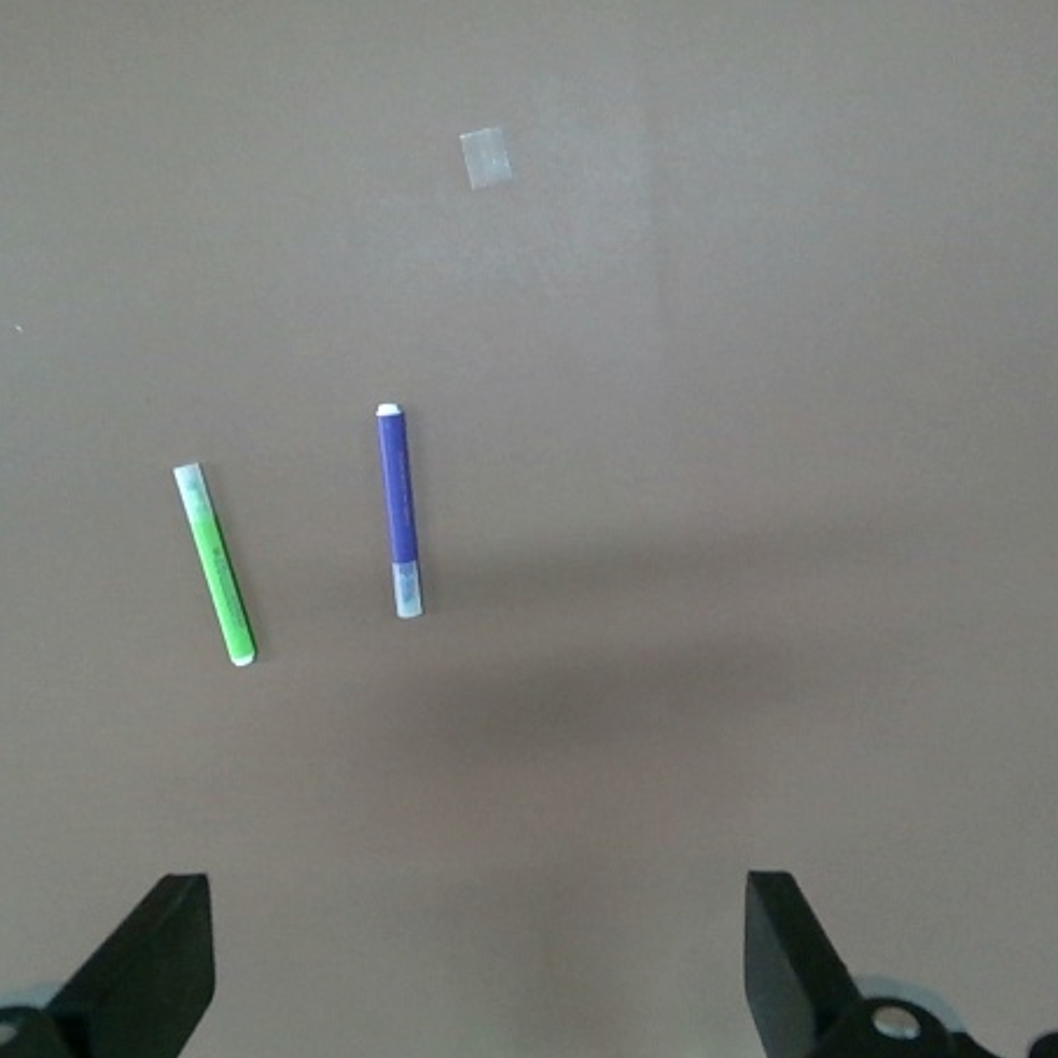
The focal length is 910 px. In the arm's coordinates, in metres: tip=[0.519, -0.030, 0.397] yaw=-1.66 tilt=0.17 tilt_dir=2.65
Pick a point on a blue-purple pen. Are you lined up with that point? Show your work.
Blue-purple pen: at (393, 423)
Spot straight below the gripper: (564, 492)
Gap right in the image ≈ -0.102 m
Gap up in the image ≈ 0.044 m
Image right, in the arm's axes = (cos(yaw), sin(yaw)) = (cos(-1.66), sin(-1.66)) = (-0.089, -0.996)
Image up, in the arm's axes = (-sin(yaw), cos(yaw)) = (0.996, -0.089)
Move = gap right · image right + gap up · image up = -0.102 · (-0.089, -0.996) + 0.044 · (0.996, -0.089) = (0.053, 0.098) m
New position = tip + move = (0.519, -0.030) + (0.053, 0.098) = (0.572, 0.068) m
Length of the move = √(0.053² + 0.098²) = 0.111 m
Lined up (within 0.02 m)? 0.111 ≥ 0.02, so no
